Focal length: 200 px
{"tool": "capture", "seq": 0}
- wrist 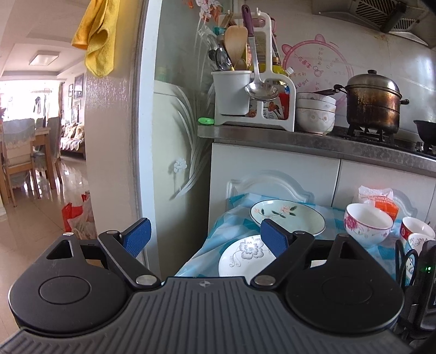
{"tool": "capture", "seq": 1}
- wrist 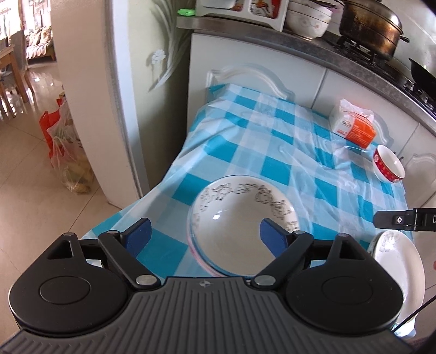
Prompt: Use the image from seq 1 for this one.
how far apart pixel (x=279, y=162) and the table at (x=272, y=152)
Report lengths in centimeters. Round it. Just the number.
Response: 3

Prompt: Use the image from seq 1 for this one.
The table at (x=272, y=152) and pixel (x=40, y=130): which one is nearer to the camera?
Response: table at (x=272, y=152)

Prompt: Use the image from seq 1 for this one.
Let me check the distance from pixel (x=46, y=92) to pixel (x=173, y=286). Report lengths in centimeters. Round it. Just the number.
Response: 259

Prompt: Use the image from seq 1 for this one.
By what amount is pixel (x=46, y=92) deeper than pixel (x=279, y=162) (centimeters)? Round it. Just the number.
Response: 126

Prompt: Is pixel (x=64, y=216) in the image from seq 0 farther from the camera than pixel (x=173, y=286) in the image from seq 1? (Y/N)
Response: Y

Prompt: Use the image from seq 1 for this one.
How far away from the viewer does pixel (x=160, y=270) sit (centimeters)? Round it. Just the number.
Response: 22

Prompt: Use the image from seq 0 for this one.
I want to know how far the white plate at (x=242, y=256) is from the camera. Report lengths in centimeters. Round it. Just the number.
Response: 30

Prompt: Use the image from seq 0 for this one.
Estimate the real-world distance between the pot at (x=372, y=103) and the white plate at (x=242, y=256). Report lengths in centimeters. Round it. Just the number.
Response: 67

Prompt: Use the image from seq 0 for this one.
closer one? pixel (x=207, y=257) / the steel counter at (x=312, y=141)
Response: pixel (x=207, y=257)

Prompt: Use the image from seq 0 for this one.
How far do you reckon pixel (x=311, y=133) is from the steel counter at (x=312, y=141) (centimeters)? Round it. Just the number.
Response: 5

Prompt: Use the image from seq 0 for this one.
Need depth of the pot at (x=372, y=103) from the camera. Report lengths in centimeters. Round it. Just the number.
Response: 50

